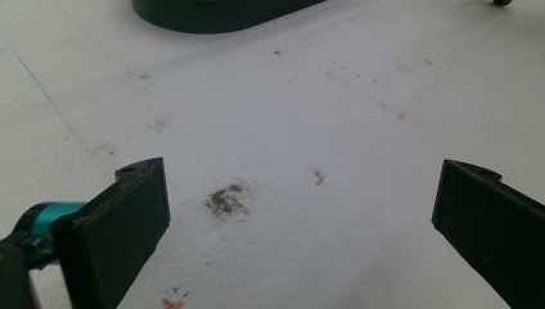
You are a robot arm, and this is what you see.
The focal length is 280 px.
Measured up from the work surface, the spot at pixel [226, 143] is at 0 cm.
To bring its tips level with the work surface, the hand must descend 4 cm.
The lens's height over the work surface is 13 cm.
